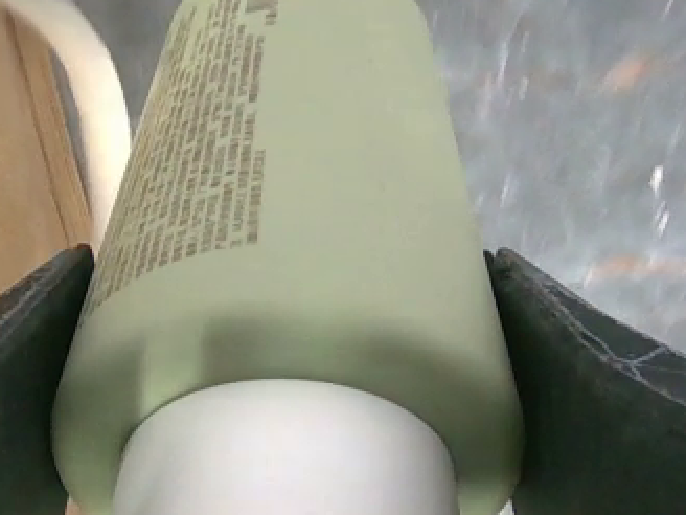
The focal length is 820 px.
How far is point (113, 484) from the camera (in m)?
0.111
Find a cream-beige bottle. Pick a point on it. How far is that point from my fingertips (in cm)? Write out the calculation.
Where the fingertips would meet: pixel (288, 277), depth ≈ 14.9 cm
Cream-beige bottle: pixel (287, 417), depth ≈ 9.8 cm
Ahead = object depth − fingertip depth = 9.8 − 14.9 = -5.1 cm
Right of the fingertips ≈ 0.0 cm
Down from the fingertips ≈ 1.1 cm
Distance = √(ahead² + right² + down²) = √((-5.1)² + 0.0² + 1.1²) = 5.2 cm
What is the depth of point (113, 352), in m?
0.107
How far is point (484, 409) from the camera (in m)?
0.109
